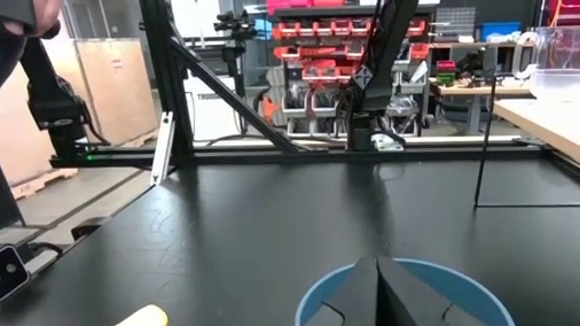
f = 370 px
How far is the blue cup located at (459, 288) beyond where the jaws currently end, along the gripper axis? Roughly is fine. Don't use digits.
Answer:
Five centimetres.
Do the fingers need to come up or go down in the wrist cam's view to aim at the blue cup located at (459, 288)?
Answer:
Down.
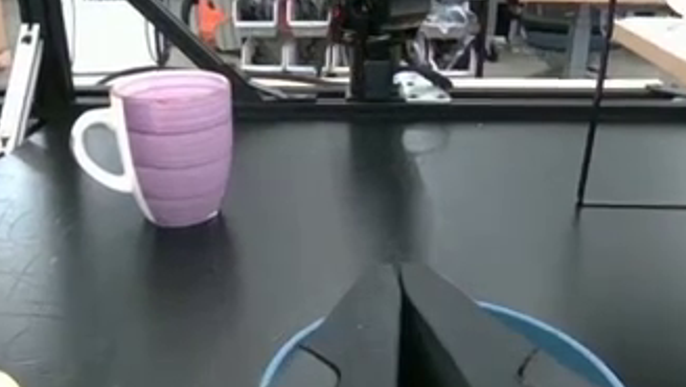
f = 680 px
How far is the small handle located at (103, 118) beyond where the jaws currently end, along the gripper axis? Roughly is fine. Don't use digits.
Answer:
Thirty-nine centimetres.
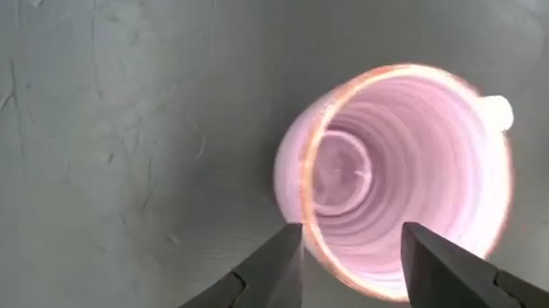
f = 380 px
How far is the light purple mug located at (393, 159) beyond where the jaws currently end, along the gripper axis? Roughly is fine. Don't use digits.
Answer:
Nine centimetres.
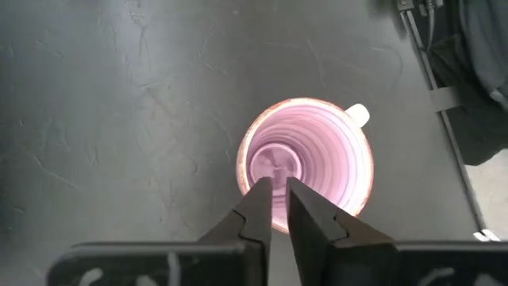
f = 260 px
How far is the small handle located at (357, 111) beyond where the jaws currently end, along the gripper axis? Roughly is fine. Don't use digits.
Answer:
Nineteen centimetres.
